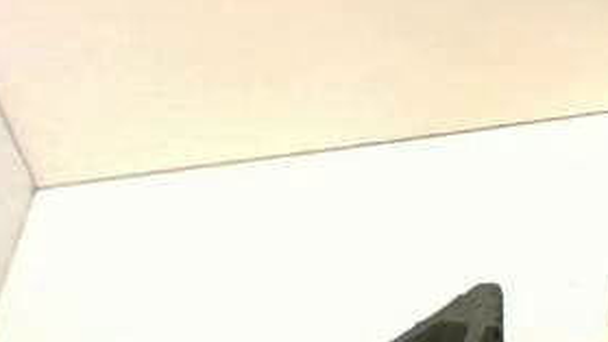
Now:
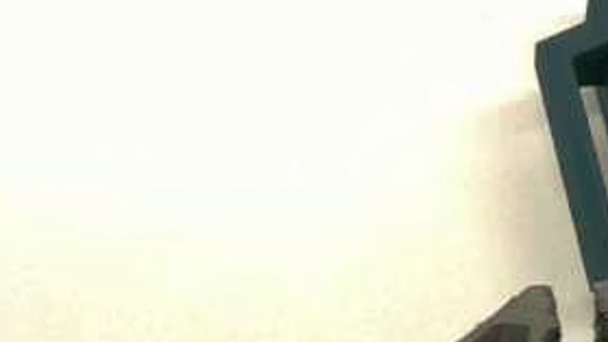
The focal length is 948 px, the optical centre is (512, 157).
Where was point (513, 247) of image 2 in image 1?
out of view
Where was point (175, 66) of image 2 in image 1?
[290, 320]
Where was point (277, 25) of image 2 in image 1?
[385, 287]
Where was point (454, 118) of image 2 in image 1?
out of view
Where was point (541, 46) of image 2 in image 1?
out of view
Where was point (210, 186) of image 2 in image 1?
out of view
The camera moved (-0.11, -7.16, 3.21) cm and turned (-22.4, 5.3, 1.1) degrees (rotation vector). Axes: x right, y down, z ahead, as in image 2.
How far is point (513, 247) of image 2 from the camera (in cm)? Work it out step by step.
Same point in image 1: out of view, so can't triangulate
Depth ≈ 49.0 cm
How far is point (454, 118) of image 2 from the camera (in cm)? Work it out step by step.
Same point in image 1: out of view, so can't triangulate
Depth ≈ 52.1 cm
